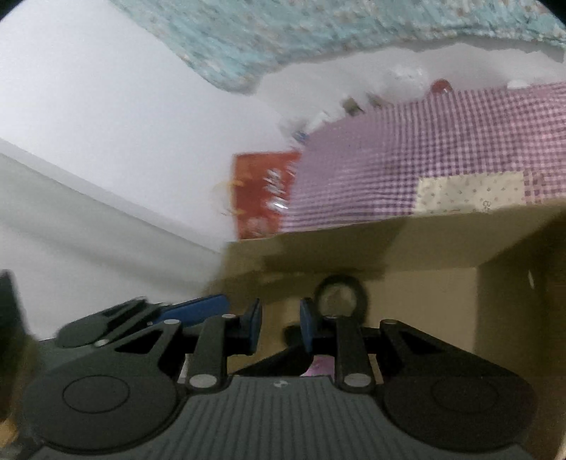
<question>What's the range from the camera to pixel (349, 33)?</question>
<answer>Approx. 54.0 centimeters</answer>
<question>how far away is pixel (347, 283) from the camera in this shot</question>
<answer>Approx. 26.6 centimeters</answer>
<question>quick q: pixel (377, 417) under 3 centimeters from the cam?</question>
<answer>No</answer>
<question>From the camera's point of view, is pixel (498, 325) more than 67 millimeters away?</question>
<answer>Yes</answer>
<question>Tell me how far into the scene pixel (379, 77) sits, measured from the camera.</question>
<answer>Approx. 68.2 centimeters</answer>
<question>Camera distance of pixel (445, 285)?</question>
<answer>Approx. 20.6 centimeters</answer>
